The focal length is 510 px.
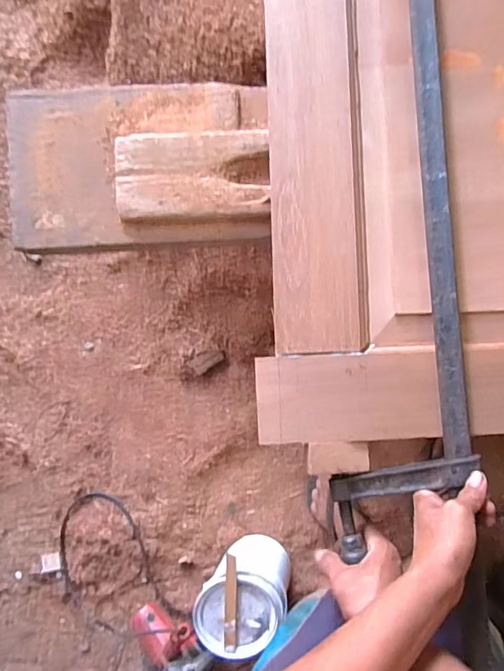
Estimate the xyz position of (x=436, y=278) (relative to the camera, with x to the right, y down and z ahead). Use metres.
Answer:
(0.208, -0.063, 0.541)

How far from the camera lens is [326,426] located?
559mm

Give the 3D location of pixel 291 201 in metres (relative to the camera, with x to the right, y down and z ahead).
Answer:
(0.050, -0.152, 0.586)

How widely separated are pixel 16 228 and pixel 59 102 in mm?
167

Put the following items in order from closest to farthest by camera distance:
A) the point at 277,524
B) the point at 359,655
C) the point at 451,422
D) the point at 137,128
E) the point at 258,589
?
the point at 359,655 → the point at 451,422 → the point at 137,128 → the point at 258,589 → the point at 277,524

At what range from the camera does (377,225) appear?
0.579m

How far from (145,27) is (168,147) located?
535mm

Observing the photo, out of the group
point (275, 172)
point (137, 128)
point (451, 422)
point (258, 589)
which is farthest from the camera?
point (258, 589)

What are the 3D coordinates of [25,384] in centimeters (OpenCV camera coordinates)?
(-53.4, 12.1, 141.1)

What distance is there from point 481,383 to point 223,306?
77.8 cm

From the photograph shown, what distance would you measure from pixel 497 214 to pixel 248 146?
31.8 centimetres

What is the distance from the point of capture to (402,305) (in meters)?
0.563

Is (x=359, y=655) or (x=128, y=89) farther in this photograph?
(x=128, y=89)

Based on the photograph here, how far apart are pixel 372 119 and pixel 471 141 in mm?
119

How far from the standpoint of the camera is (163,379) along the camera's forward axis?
4.445ft

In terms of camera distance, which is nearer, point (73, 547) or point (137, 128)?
point (137, 128)

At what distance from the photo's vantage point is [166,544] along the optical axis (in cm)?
133.8

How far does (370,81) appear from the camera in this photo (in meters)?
0.591

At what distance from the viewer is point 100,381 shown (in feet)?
4.510

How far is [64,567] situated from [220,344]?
0.676 m

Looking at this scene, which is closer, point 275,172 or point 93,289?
point 275,172

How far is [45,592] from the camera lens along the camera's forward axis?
1401 millimetres

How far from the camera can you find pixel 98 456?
1.380m
